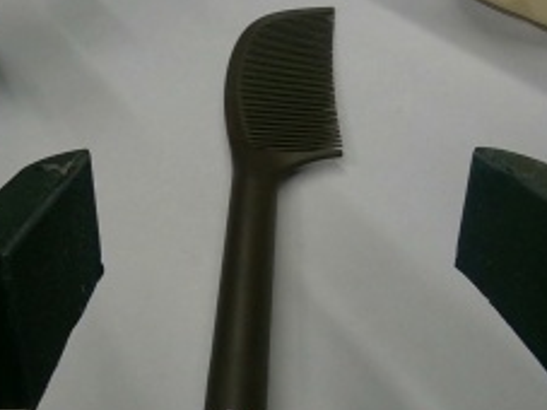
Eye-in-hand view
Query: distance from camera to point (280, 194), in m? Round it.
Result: 0.22 meters
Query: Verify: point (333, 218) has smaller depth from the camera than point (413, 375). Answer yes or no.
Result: No
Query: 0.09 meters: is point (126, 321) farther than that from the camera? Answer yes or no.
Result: Yes
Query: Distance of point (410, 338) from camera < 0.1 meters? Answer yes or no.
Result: No
